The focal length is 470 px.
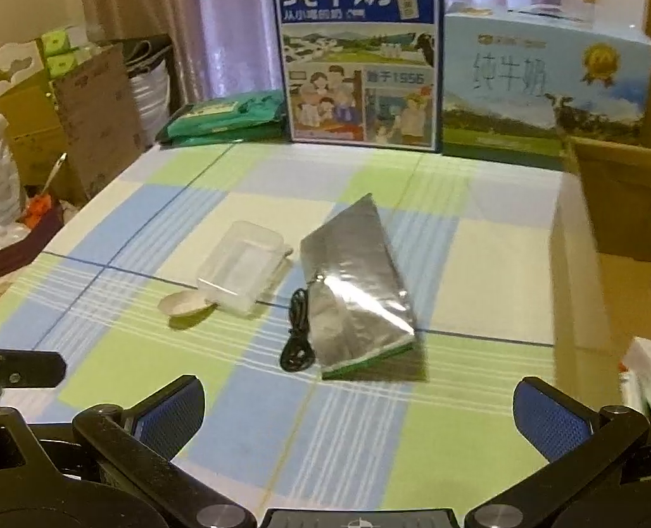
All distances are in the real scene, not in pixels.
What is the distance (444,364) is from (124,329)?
0.986ft

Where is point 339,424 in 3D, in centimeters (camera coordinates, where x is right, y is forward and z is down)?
(1.0, 34.0, 11.9)

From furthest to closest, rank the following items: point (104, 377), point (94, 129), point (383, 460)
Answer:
point (94, 129)
point (104, 377)
point (383, 460)

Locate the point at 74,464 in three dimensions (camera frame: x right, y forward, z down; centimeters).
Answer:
(-5.0, 7.8, 3.9)

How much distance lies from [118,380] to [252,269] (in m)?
0.173

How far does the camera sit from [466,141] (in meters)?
0.615

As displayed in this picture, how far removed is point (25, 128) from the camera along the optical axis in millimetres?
1104

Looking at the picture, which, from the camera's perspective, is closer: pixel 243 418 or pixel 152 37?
pixel 243 418

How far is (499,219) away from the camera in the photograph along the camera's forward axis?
0.517 meters

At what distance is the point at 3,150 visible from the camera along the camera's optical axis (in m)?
1.034

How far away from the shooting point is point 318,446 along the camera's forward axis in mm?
326

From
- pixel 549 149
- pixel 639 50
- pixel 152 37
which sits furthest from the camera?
pixel 152 37

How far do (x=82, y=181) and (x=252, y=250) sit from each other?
3.190ft

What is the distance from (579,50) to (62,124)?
1.198 metres

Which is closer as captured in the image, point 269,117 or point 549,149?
point 549,149

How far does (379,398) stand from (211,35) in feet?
5.324

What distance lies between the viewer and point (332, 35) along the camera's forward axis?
58.0 centimetres

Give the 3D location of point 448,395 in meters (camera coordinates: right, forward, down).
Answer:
(0.094, 0.349, 0.102)

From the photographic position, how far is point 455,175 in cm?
59.8

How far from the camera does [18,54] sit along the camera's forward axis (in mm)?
1255

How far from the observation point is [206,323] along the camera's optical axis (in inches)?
17.16

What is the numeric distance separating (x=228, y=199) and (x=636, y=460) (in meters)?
0.572
